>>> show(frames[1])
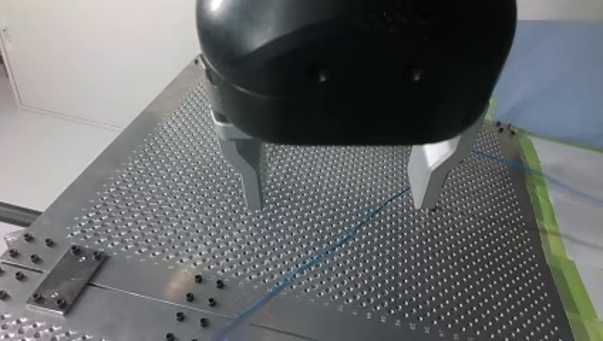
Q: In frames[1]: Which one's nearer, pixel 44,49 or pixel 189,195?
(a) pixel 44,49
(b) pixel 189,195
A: (b)
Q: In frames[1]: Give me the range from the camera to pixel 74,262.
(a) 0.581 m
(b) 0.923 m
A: (a)
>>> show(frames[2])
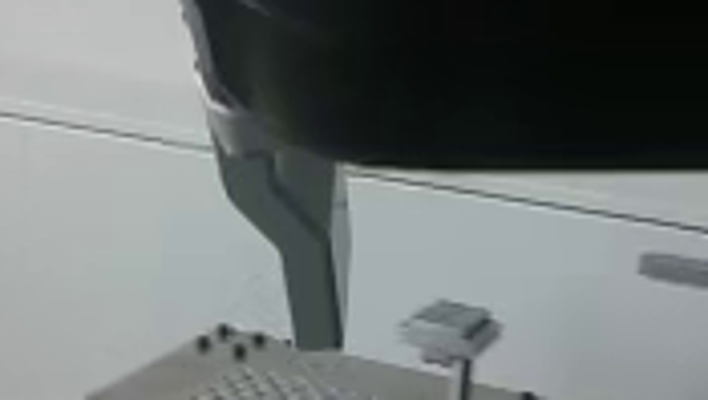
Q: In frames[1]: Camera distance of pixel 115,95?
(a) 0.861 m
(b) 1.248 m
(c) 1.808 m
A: (c)
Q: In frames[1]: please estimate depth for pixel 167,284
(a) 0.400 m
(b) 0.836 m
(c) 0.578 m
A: (c)
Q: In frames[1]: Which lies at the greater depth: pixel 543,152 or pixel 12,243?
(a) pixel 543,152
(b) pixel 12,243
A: (a)
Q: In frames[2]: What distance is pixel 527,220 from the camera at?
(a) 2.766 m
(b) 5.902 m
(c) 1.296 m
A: (c)
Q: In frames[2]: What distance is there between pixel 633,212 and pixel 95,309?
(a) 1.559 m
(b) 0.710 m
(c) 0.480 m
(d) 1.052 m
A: (b)
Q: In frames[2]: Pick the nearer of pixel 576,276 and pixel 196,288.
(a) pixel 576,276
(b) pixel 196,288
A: (a)
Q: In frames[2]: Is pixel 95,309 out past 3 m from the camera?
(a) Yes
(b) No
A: (b)
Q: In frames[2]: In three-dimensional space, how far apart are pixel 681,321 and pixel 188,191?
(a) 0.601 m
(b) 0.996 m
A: (a)
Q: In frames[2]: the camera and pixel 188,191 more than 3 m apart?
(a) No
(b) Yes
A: (a)
